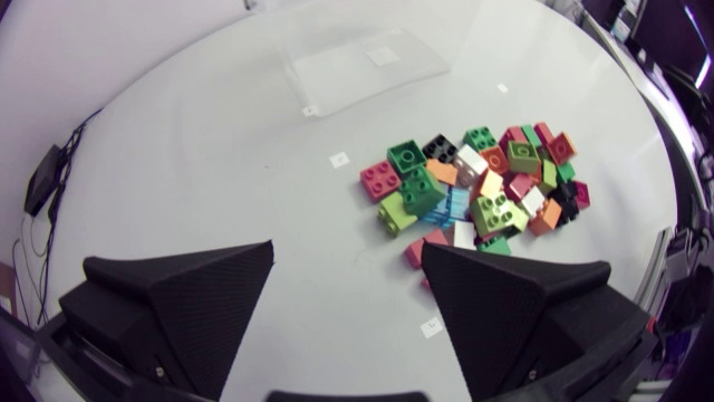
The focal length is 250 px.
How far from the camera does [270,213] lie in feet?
0.849

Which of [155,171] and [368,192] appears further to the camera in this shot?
[155,171]

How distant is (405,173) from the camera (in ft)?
0.806

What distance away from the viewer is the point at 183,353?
1.68 inches

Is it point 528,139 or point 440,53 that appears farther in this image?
point 440,53

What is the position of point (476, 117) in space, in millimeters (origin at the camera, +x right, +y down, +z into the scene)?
(174, -86, 298)

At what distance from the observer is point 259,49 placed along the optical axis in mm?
392

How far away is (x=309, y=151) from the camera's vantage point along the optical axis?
0.949ft

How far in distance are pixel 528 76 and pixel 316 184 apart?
0.409 m

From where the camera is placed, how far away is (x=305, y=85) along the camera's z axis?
0.246 metres

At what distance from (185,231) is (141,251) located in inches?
3.44

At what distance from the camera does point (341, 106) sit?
1.006 feet

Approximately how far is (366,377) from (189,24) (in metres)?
0.696

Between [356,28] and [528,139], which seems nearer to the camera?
[356,28]

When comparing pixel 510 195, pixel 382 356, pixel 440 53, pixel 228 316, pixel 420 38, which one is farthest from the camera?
pixel 440 53

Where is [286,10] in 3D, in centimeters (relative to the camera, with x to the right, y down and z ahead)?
(-4.6, -13.1, 15.7)

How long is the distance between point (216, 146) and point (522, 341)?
1.146 feet

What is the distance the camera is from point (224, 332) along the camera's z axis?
0.207ft

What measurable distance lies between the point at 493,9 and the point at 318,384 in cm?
79.3

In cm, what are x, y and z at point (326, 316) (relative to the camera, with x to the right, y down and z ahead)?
(-1.9, 12.5, 21.2)

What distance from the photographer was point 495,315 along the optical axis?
0.053m

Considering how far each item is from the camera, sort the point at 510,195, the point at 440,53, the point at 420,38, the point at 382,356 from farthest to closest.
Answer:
the point at 440,53
the point at 420,38
the point at 510,195
the point at 382,356

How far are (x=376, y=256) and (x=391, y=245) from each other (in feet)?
0.059
